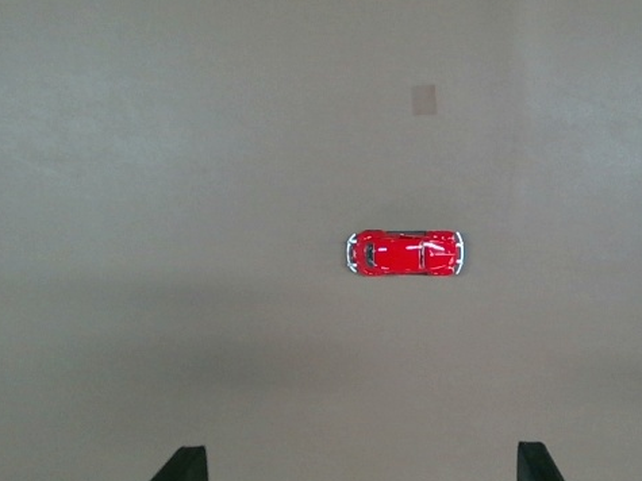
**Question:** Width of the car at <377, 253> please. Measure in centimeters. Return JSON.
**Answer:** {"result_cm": 4.1}

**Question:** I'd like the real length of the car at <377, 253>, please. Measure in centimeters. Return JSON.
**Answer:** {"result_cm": 11.8}

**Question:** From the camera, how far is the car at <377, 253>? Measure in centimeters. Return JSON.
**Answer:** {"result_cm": 51.2}

